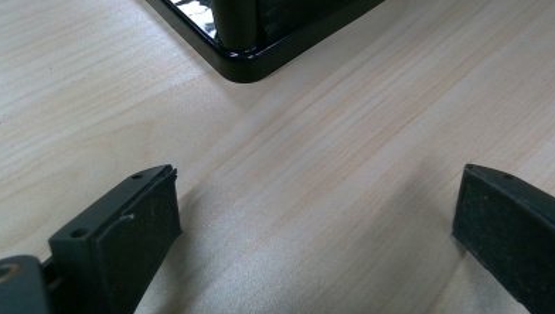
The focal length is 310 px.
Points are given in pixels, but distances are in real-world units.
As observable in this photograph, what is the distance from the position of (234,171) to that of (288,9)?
0.075 m

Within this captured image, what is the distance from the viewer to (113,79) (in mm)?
129

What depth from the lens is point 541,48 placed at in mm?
132

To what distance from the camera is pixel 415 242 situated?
9.6 centimetres

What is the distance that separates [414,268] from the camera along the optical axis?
9.3cm

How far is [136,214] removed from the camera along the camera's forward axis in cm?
6.9

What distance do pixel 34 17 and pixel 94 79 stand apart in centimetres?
5.4

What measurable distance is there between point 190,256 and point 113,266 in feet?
0.121

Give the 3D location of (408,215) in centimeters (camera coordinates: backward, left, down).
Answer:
(-10.0, -4.3, 1.9)

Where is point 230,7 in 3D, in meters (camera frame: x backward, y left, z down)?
(-0.106, 0.016, -0.051)

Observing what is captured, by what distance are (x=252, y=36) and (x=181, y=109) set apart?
0.129 feet

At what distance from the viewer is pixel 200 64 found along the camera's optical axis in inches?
5.21

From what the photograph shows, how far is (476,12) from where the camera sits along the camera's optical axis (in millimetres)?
144

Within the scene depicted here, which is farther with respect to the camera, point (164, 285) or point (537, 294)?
point (164, 285)

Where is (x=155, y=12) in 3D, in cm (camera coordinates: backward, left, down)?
(-14.8, 5.8, -6.9)

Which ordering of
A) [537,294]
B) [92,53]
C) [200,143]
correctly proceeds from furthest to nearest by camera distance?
[92,53] > [200,143] > [537,294]

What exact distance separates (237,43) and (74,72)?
0.072 meters

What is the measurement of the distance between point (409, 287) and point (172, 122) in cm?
10.0

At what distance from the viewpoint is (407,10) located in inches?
5.75

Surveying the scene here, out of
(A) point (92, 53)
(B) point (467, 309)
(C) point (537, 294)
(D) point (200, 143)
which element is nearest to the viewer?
(C) point (537, 294)

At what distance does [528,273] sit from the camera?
6.4 cm

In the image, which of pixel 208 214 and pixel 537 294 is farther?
pixel 208 214

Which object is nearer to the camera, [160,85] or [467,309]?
[467,309]
